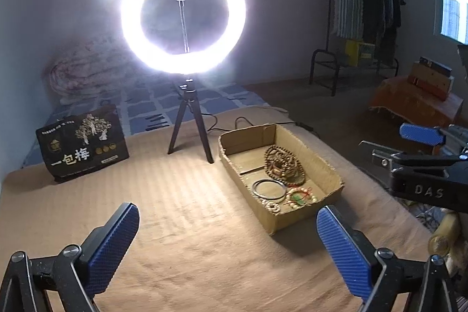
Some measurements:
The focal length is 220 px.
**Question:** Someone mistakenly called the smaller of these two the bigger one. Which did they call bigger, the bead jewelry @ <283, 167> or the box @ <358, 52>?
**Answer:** the bead jewelry

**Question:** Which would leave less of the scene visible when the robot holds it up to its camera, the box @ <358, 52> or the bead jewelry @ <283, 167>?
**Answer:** the box

